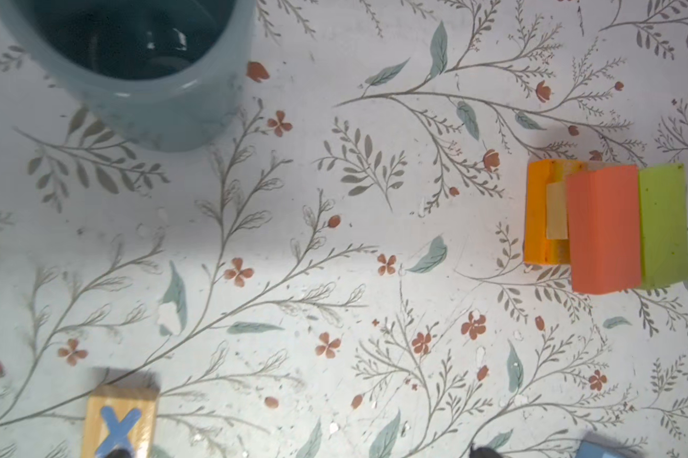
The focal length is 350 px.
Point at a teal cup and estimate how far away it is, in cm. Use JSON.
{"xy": [135, 28], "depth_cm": 16.3}
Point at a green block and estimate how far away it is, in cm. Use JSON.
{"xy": [661, 178], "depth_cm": 18.4}
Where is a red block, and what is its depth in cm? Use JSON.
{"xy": [602, 194], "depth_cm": 17.7}
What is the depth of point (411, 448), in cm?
21.5
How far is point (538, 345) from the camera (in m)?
0.229
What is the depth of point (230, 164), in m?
0.182
